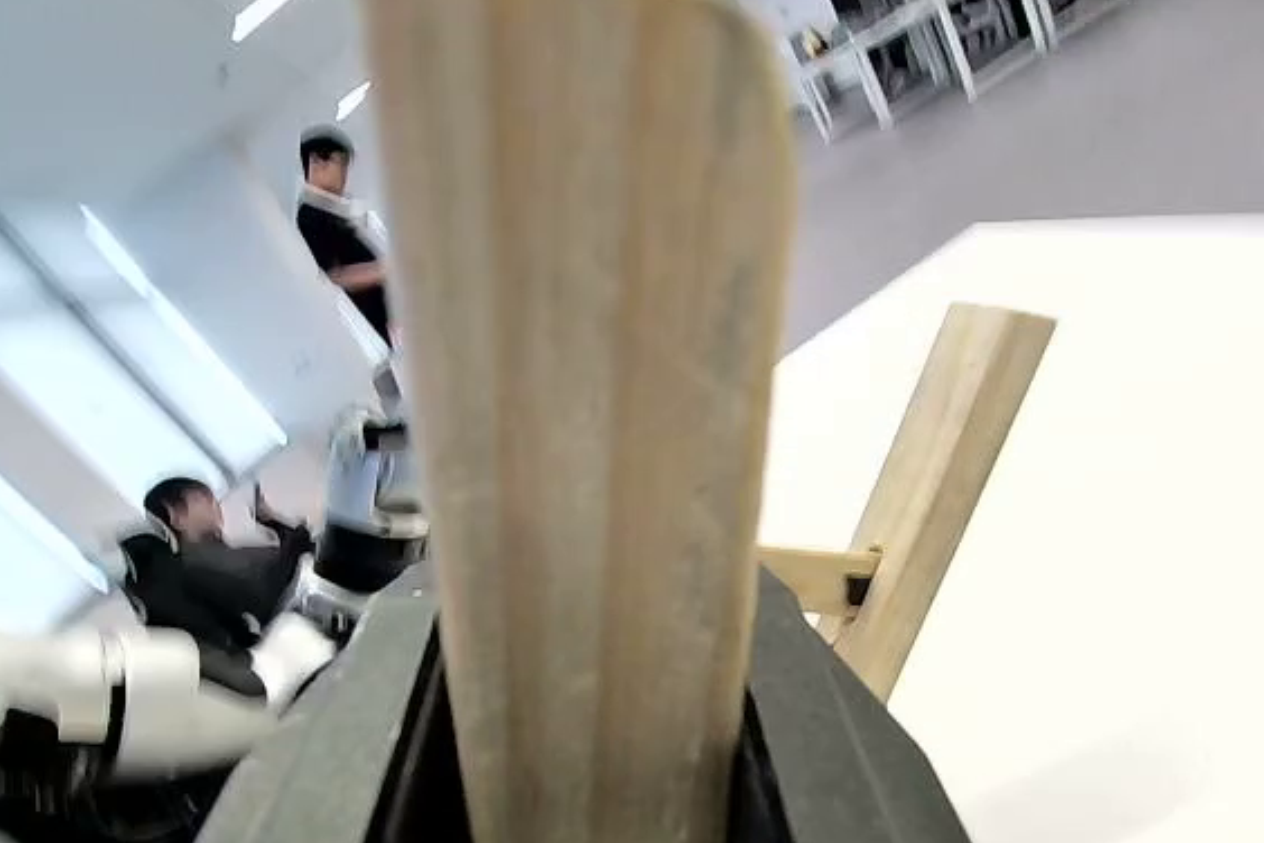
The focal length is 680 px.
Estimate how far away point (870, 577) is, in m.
0.182
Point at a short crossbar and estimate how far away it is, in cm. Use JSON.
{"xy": [821, 584], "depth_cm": 18.0}
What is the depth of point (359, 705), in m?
0.061
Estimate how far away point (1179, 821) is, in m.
0.224
